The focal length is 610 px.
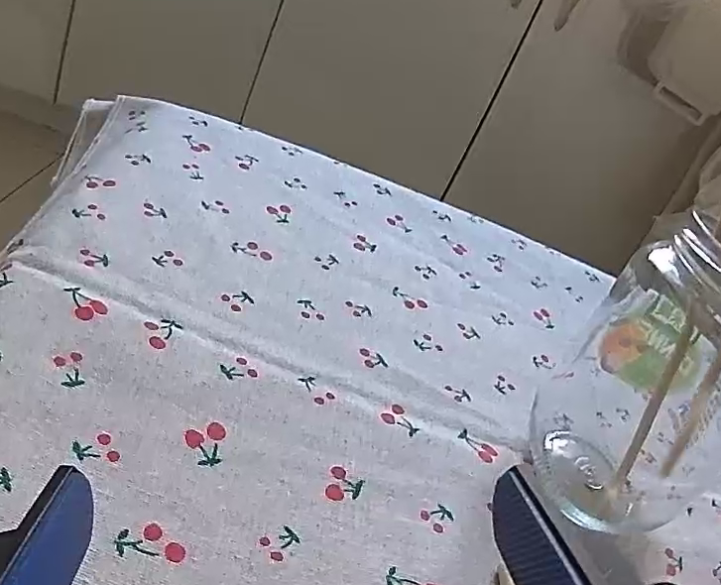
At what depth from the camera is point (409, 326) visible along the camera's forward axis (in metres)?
0.282

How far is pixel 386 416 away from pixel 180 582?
0.350ft

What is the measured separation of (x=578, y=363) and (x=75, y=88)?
108.5 cm

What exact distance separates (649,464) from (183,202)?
0.234m

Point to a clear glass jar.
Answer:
[676,377]

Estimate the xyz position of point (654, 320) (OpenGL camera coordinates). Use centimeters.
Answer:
(10.1, -0.9, -19.2)

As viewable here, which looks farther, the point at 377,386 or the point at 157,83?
the point at 157,83

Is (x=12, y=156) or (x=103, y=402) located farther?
(x=12, y=156)

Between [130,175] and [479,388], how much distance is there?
0.194 metres

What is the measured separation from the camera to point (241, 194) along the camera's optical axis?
309 mm

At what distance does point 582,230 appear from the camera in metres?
1.035

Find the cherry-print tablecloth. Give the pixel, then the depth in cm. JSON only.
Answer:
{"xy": [255, 382], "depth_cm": 21.4}

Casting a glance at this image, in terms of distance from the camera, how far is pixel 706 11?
2.259 ft

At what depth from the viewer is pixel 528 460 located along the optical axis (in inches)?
9.60

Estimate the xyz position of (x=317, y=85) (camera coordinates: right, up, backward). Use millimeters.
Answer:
(-65, 344, -975)

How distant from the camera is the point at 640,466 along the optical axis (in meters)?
0.205

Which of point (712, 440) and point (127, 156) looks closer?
point (712, 440)

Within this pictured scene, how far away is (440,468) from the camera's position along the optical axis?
22.0cm

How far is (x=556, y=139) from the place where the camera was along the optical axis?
961 millimetres
